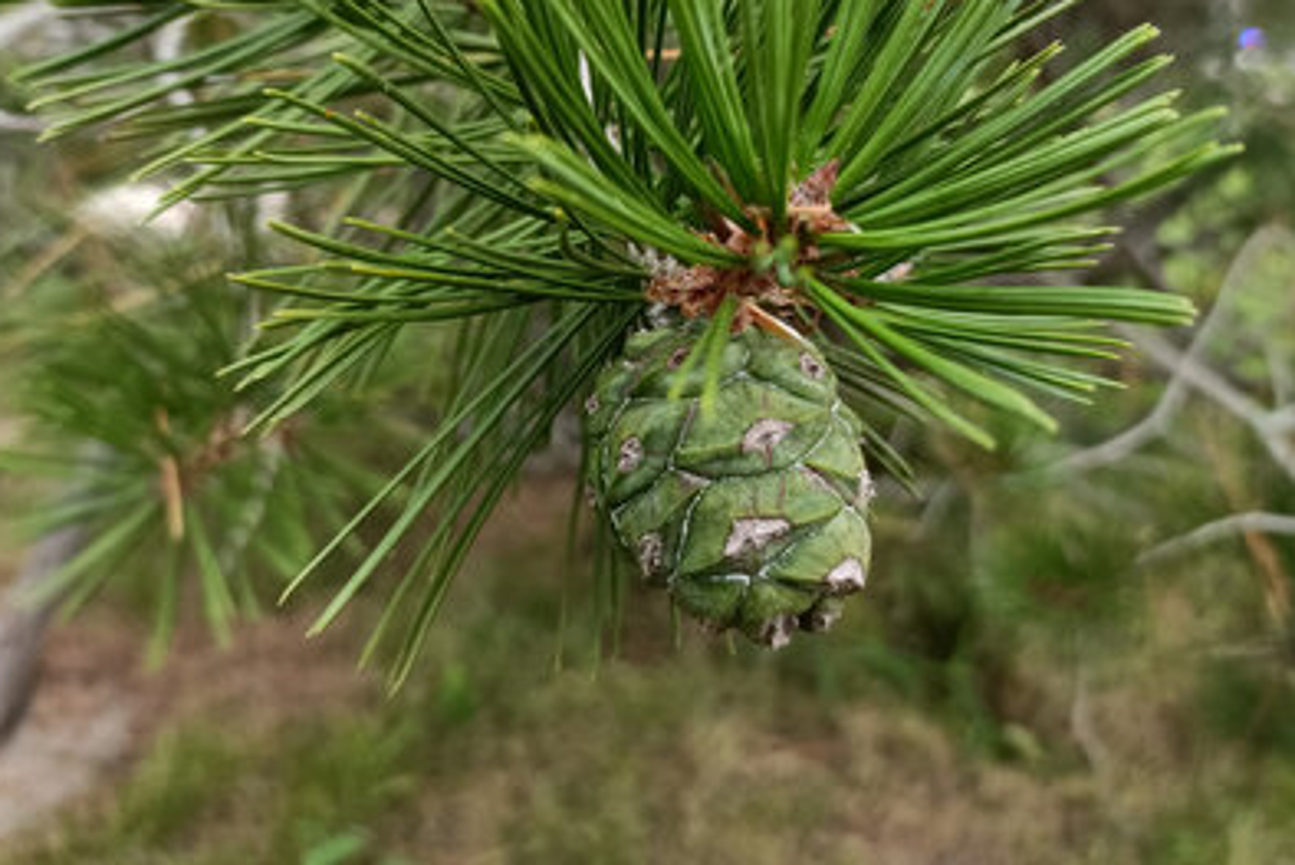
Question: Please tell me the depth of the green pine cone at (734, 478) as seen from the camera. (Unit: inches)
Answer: It's about 8.9 inches away.

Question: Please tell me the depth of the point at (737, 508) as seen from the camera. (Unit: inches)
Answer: It's about 8.7 inches away.

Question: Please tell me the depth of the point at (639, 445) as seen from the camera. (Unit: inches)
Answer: It's about 9.0 inches away.

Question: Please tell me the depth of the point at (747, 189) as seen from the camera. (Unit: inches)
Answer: It's about 8.4 inches away.

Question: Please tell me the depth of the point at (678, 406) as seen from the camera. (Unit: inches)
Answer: It's about 8.9 inches away.

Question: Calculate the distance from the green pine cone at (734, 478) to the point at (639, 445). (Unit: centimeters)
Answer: Just about 1.8 centimeters.

